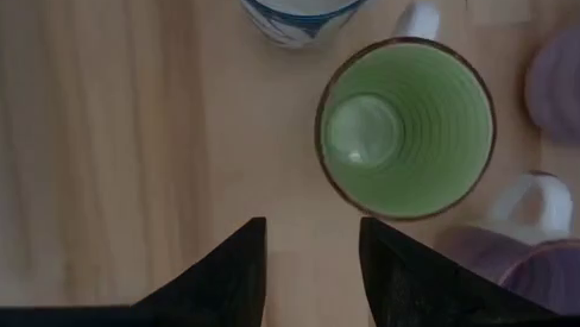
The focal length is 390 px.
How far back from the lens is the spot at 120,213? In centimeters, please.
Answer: 28.1 cm
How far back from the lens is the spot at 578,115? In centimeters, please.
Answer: 24.1 cm
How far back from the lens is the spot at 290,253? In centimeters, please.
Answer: 28.9 cm
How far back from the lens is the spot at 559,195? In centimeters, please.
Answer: 21.3 cm
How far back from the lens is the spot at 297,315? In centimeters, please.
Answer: 29.1 cm
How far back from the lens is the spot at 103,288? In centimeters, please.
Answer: 28.3 cm
